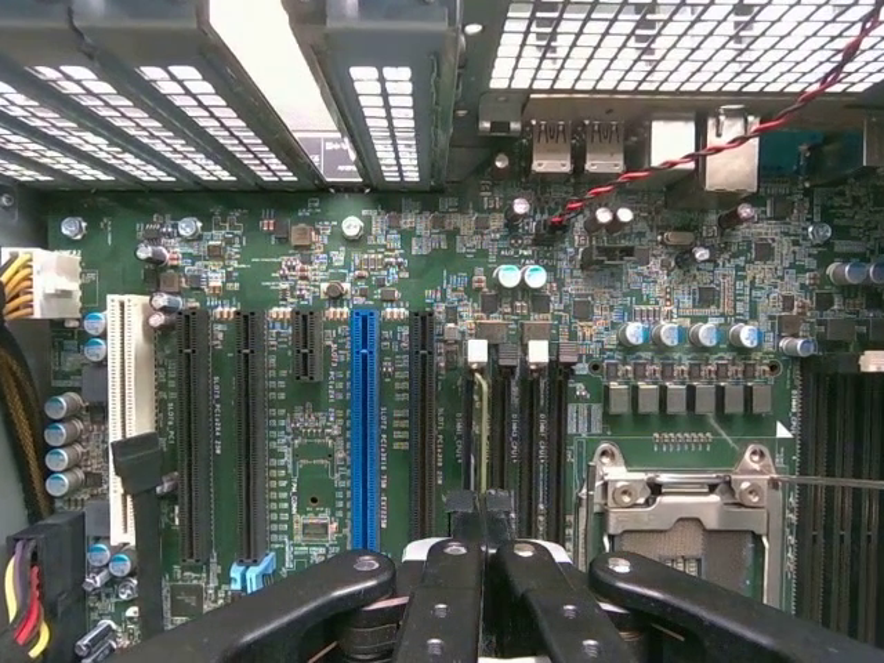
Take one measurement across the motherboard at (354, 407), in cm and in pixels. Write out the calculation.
Real size ~ 26.9 cm
Opposite edges: (56, 419), (799, 390)
Apparent size = sqrt((799 - 56)**2 + (419 - 390)**2) = 744 px
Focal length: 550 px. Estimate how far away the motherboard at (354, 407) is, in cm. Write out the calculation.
Depth = focal length * real size / apparent size = 550 * 26.9 / 744 = 19.9 cm
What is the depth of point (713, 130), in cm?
16.8
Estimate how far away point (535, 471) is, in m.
0.197
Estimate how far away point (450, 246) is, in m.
0.197
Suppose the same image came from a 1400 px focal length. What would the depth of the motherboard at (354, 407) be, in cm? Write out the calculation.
Depth = focal length * real size / apparent size = 1400 * 26.9 / 744 = 50.6 cm
